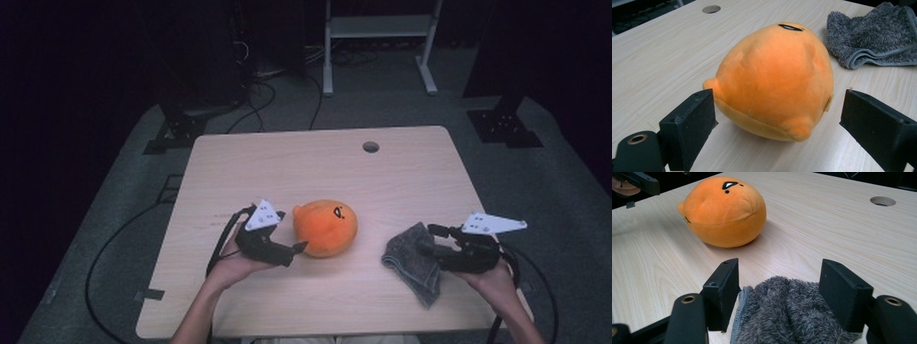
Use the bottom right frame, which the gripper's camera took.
Q1. From this vantage point, how far off is the grey towel @ (792, 315)? Report lengths in inches.
A1. 5.3

Q2. From this vantage point, how far off is pixel (898, 295)? Report lengths in inches.
A2. 7.4

Q3. From this vantage point, how far off is pixel (726, 253)? Report lengths in inches.
A3. 10.8

